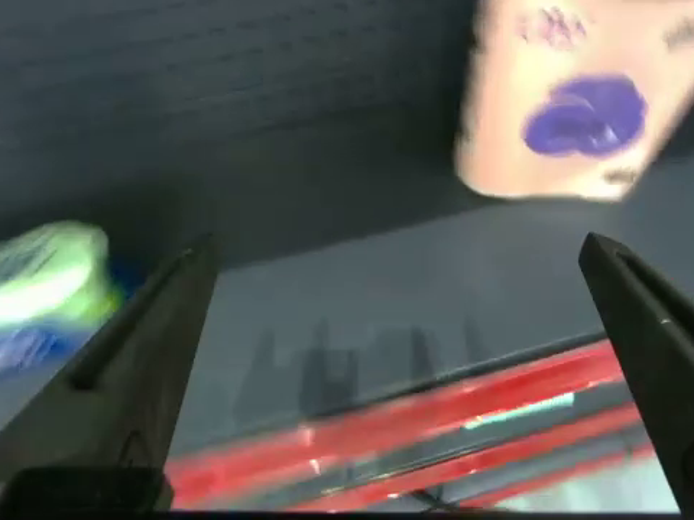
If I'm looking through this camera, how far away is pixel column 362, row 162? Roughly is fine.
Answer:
467 millimeters
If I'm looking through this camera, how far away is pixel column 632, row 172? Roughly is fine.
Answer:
376 millimeters
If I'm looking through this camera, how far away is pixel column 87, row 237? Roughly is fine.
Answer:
325 millimeters
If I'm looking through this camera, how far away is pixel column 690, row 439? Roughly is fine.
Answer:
78 millimeters
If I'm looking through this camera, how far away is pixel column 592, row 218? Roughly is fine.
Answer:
401 millimeters
